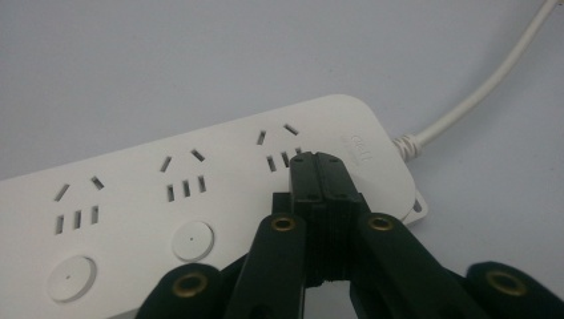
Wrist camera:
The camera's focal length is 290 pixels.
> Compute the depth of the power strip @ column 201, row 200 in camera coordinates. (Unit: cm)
about 12.0 cm
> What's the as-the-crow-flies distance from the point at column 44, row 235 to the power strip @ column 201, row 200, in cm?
about 6.3 cm
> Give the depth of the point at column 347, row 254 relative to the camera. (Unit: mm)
about 77 mm
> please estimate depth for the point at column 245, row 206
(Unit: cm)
about 11.7 cm
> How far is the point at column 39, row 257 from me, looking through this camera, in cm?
about 10.9 cm
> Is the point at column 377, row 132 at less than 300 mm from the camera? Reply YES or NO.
YES
